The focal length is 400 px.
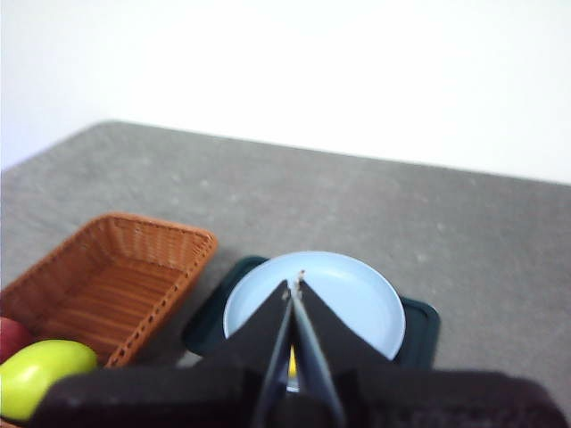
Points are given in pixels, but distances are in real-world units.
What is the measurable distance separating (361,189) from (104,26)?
0.652 meters

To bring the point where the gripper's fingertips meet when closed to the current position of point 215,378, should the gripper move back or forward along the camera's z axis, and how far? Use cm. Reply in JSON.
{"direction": "back", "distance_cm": 6.7}

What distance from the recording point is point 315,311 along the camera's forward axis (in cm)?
10.5

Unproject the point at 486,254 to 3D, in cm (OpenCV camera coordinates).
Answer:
(26.7, 5.8, 55.6)

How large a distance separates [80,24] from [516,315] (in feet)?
3.233

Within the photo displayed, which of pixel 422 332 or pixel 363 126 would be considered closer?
pixel 422 332

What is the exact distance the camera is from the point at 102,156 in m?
0.843

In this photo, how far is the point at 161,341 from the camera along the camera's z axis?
1.507 feet

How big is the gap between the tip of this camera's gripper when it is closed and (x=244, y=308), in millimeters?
360

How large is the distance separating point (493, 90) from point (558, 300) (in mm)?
348

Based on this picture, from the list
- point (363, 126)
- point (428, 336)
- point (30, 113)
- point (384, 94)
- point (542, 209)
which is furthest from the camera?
point (30, 113)

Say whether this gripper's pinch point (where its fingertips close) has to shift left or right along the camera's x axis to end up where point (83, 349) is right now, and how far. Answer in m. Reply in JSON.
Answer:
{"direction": "left", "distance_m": 0.199}

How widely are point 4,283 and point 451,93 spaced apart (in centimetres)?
73.4

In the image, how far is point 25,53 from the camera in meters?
0.979

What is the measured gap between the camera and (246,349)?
0.086 m

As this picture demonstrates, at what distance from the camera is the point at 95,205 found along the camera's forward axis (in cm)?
69.4

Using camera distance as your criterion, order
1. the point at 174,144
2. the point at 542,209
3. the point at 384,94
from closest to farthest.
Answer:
the point at 542,209 < the point at 384,94 < the point at 174,144

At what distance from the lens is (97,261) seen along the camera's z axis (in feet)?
1.790

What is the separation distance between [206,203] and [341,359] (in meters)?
0.627

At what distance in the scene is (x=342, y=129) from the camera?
2.608 ft

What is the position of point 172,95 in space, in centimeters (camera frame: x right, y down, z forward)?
(-26.7, -26.1, 89.9)

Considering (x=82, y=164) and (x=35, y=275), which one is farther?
(x=82, y=164)

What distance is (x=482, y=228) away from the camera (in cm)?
60.3

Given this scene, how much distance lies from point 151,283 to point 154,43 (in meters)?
0.558

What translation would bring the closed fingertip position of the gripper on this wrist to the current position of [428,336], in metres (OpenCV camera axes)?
(0.149, 0.107, 0.322)

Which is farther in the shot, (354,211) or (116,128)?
(116,128)

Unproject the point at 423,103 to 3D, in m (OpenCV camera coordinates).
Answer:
(0.230, -0.192, 0.709)
